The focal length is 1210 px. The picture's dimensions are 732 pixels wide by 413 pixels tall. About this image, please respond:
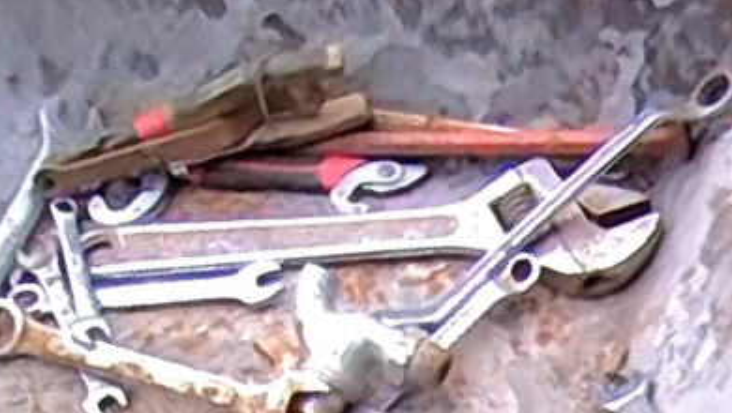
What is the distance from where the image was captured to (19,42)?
2.231ft

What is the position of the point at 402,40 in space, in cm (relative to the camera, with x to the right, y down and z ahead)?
(1.9, -8.5, 61.6)

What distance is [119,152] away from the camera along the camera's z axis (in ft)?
2.080

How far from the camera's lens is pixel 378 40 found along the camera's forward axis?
616 millimetres

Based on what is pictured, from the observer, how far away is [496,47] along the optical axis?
0.597 metres

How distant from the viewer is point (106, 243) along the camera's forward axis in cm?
62.3

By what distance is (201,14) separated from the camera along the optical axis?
2.126ft

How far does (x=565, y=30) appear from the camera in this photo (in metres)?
0.585

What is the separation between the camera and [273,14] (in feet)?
2.048

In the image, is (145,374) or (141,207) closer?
(145,374)

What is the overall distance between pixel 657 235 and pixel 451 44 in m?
0.142

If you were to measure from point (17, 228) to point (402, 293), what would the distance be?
0.671 ft

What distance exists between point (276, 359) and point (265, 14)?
18.3cm

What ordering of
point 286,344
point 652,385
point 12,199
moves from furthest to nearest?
point 12,199 > point 286,344 > point 652,385

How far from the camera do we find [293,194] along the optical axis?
0.633m

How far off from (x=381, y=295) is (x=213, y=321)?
0.081 meters

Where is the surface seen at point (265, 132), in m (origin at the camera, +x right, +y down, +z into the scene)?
(-0.051, -0.038, 0.616)

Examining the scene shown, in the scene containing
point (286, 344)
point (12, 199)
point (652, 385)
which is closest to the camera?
point (652, 385)

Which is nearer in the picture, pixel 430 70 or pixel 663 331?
pixel 663 331

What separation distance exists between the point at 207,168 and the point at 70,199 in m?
0.076

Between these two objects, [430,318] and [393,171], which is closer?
[430,318]

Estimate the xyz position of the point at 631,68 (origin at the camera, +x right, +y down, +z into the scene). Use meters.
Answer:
(0.129, -0.067, 0.582)

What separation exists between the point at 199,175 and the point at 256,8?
0.091 meters
